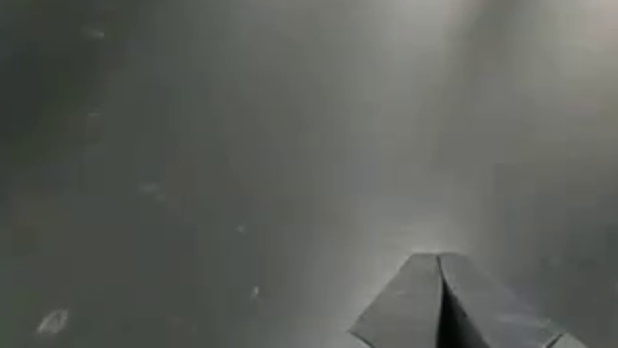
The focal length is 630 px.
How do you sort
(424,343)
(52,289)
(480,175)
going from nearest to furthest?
(424,343)
(52,289)
(480,175)

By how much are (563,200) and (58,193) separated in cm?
11.1

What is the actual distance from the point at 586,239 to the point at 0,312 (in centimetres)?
12.0

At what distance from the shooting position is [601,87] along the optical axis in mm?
163

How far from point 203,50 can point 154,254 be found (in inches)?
2.21

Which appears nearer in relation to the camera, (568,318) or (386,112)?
(568,318)

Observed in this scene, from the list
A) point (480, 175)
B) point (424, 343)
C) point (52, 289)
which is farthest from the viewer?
point (480, 175)

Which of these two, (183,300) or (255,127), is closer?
(183,300)

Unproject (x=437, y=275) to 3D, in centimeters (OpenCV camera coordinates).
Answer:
(1.9, 1.5, 9.2)

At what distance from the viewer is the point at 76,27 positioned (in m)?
0.16

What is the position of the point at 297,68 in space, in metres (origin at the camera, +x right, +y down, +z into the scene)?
(-0.002, -0.027, 0.158)

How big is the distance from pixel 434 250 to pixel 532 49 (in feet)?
0.24

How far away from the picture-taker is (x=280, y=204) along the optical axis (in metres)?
0.14

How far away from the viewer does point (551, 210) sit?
140 millimetres

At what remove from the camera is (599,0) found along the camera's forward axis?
0.18m

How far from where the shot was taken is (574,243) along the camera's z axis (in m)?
0.14

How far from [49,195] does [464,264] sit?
0.09 m

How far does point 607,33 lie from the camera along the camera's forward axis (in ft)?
0.57

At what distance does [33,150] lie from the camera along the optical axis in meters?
0.14

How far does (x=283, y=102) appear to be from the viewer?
0.499 ft

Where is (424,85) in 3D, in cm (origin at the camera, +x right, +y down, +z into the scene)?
(3.0, -2.3, 15.8)

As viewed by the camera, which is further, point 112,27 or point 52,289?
point 112,27

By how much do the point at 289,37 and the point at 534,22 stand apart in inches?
2.81
